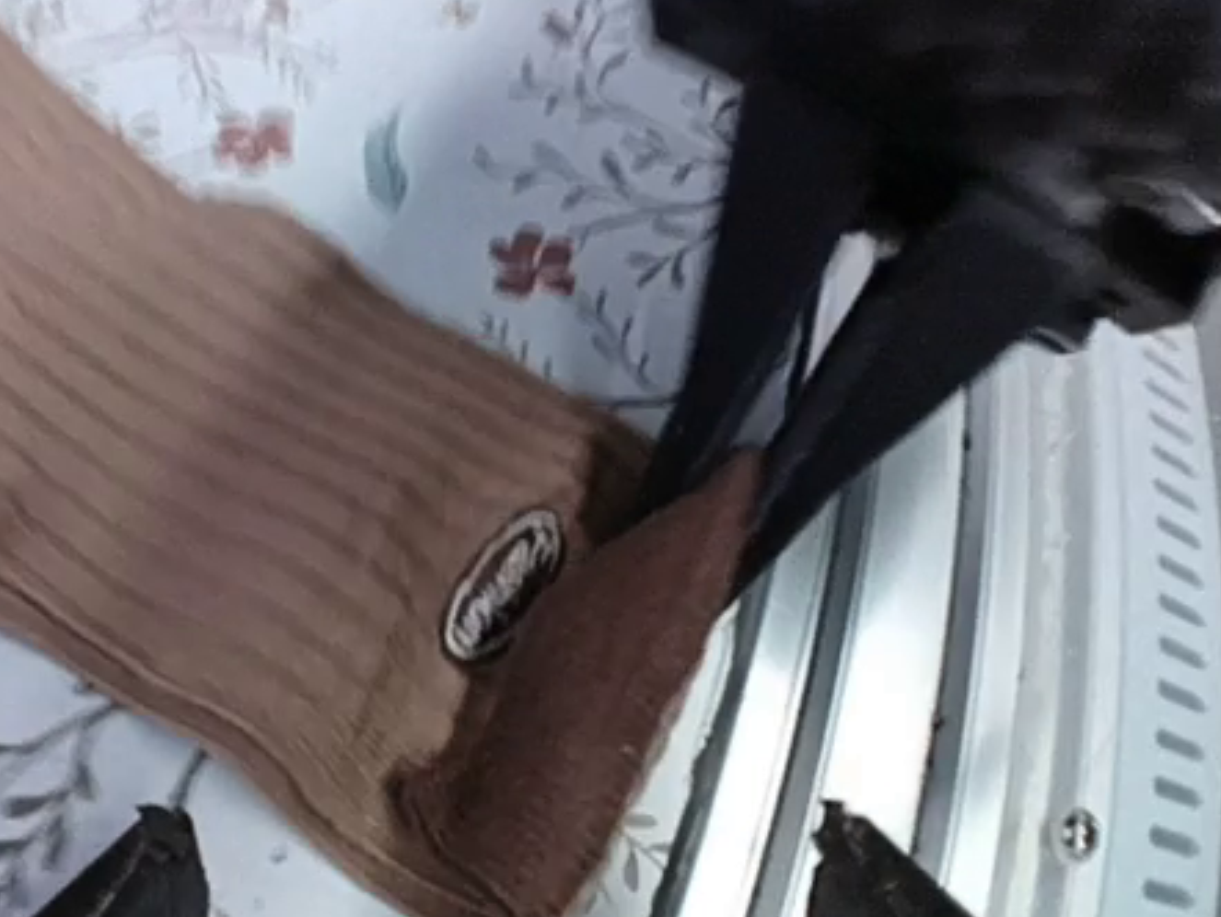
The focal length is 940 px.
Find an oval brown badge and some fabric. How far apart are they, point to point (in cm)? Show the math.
Oval brown badge: pixel (517, 564), depth: about 14.2 cm
Fabric: pixel (100, 412), depth: about 14.1 cm
Difference across the image: about 7.0 cm
Depth difference = 14.2 - 14.1 = 0.1 cm
Total distance = sqrt(difference across the image^2 + depth difference^2) = sqrt(7.0^2 + 0.1^2) = 7.0 cm
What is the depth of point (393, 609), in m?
0.135
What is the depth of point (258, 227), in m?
0.165
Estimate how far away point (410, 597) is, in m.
0.136
